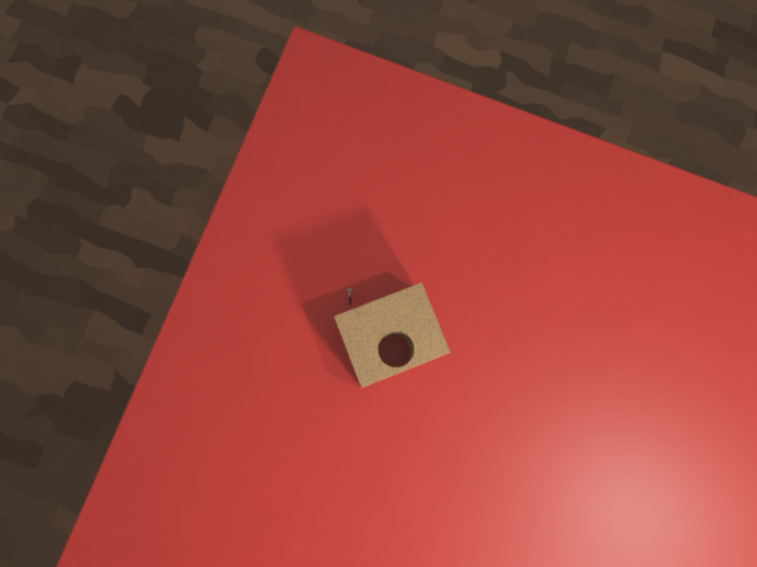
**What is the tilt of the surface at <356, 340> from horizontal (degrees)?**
0

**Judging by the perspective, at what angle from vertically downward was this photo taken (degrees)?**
10

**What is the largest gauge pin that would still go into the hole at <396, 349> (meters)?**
0.042

